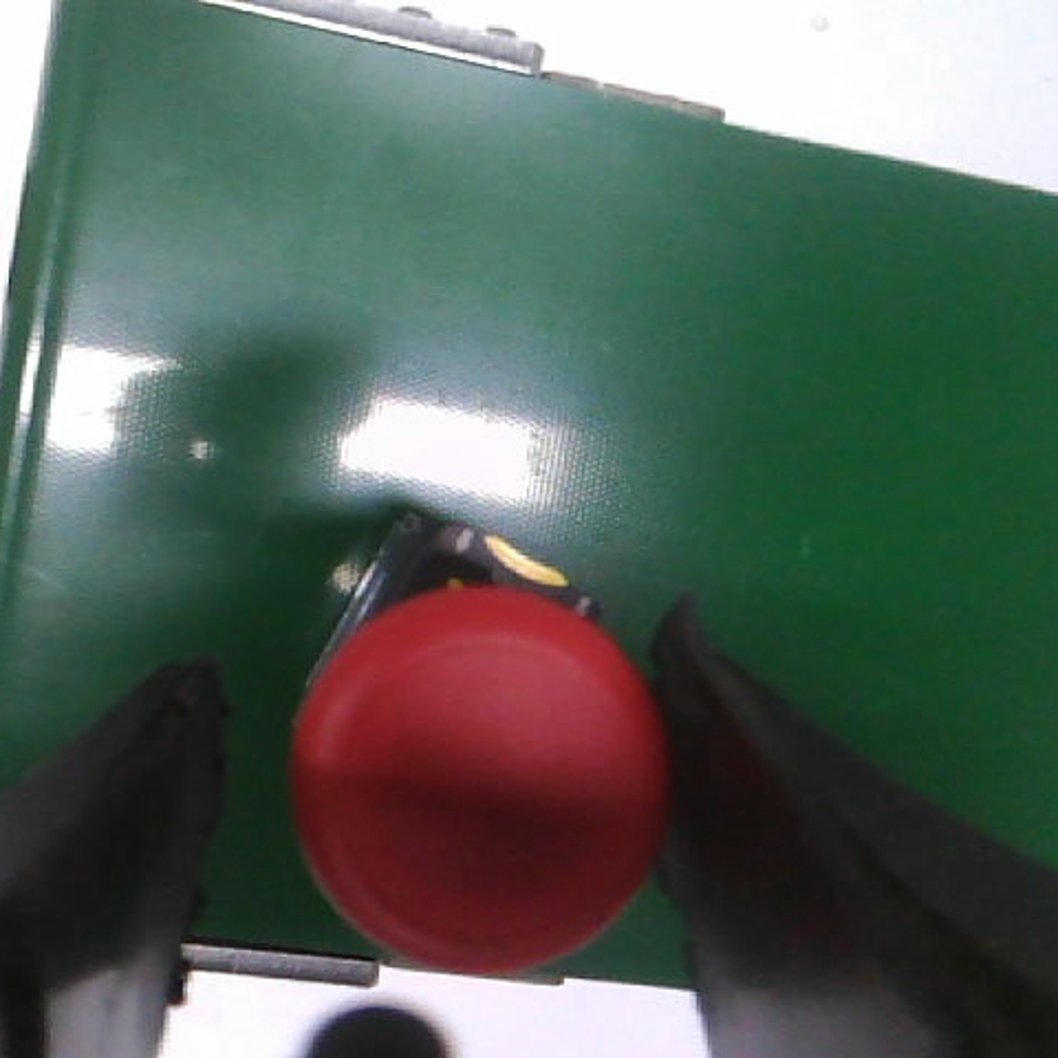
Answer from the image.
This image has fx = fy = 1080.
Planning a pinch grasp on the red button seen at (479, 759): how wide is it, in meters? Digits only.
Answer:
0.038
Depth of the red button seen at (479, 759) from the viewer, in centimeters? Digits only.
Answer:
10.7
